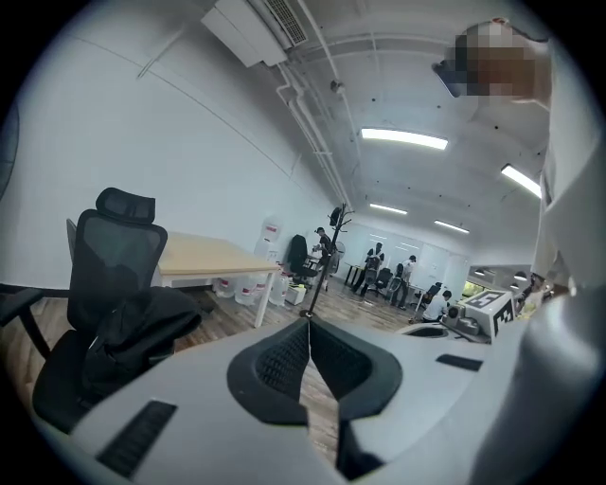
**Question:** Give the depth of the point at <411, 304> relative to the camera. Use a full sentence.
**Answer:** The range from the camera to the point at <411, 304> is 13.4 ft.

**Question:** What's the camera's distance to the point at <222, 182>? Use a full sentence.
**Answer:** The estimated depth of the point at <222, 182> from the camera is 5.0 ft.

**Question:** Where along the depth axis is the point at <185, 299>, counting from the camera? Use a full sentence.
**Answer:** Seen from the camera, the point at <185, 299> lies at a depth of 1.2 ft.

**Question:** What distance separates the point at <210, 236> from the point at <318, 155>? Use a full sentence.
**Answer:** The vector from the point at <210, 236> to the point at <318, 155> has a length of 7.8 ft.

